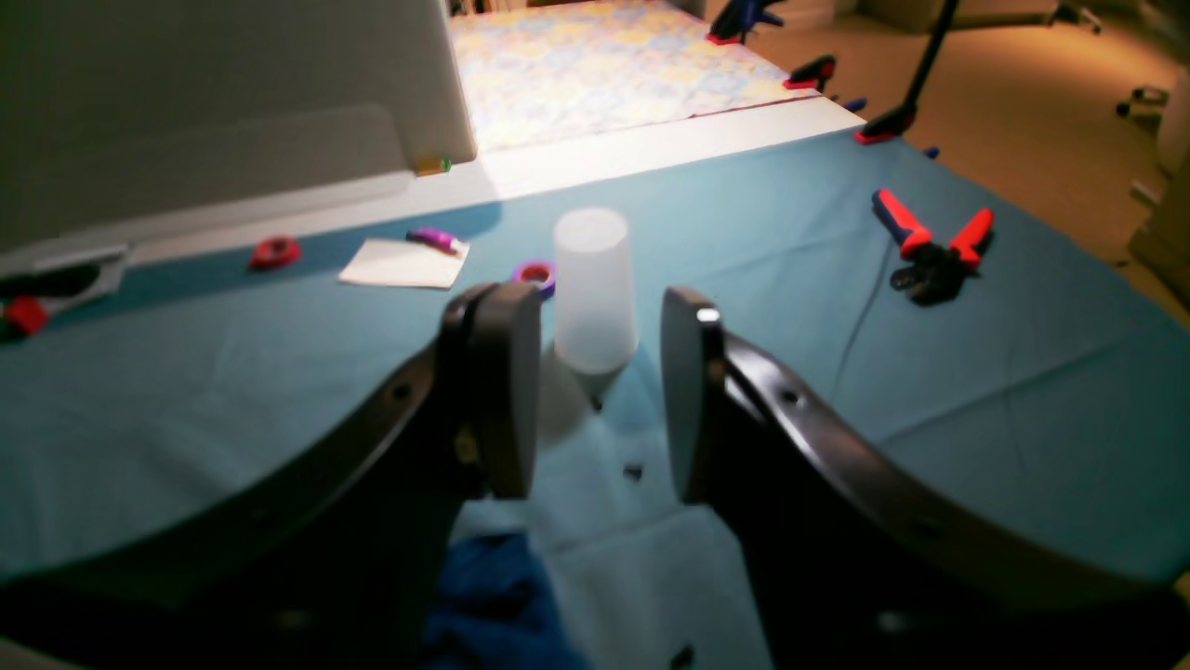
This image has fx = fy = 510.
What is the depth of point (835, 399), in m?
0.447
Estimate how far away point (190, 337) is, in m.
0.509
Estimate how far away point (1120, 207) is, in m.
1.615
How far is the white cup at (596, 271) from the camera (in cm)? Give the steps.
True span: about 14.9 cm
Edge pixels: (596, 207), (596, 373)
Span in the image = 373 - 207 = 166 px
Distance from the camera = focal length * true span / span in the image = 510 * 14.9 / 166 = 45.8 cm
